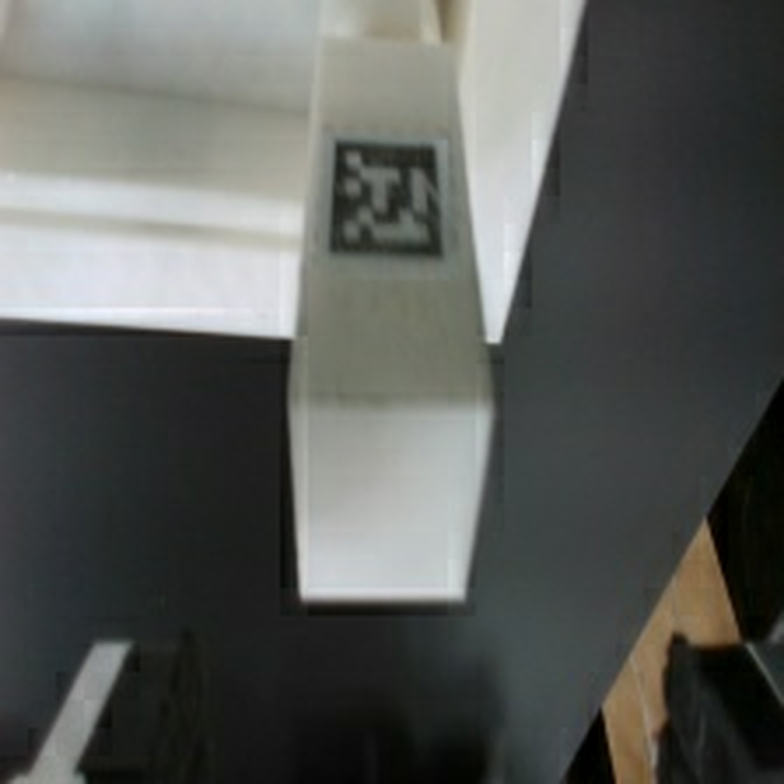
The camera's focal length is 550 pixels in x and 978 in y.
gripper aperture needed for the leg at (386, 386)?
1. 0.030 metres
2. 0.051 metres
1.
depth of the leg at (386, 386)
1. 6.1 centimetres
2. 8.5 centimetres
2.
